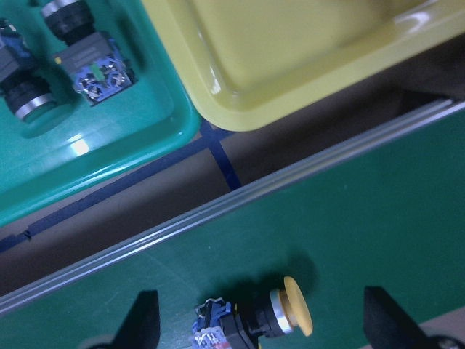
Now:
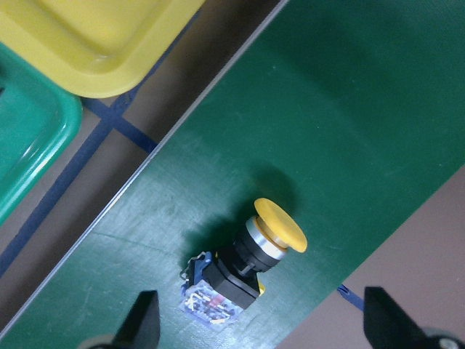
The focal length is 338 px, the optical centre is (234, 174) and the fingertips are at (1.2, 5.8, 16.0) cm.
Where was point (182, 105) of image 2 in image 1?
[271, 156]
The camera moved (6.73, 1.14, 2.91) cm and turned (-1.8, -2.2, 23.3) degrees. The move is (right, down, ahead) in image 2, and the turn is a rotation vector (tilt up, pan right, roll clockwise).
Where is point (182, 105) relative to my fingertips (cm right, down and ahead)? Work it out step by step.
Match in image 1: (271, 156)
Lens distortion: small
With the camera's turn undone = (271, 156) rotated by (1.8, 2.2, -23.3) degrees = (272, 130)
Shift in x = 272 - 182 = 90 px
Pixels from centre = 272 - 234 = 38 px
Depth = (focal length * move right - pixels from centre * move ahead) / shift = (338 * 6.73 - 38 * 2.91) / 90 = (2274.74 - 110.58) / 90 = 2164.16 / 90 = 24.0 cm
Right of the camera = (x - centre x) * depth / focal length = (182 - 234) * 24.0 / 338 = -3.7 cm
Down from the camera = (y - centre y) * depth / focal length = (105 - 174) * 24.0 / 338 = -4.9 cm
From the fingertips = (right, down, depth) - fingertips = (-3.7, -4.9, 24.0) - (1.2, 5.8, 16.0) = (-4.9, -10.7, 8.0) cm
Between the fingers? no
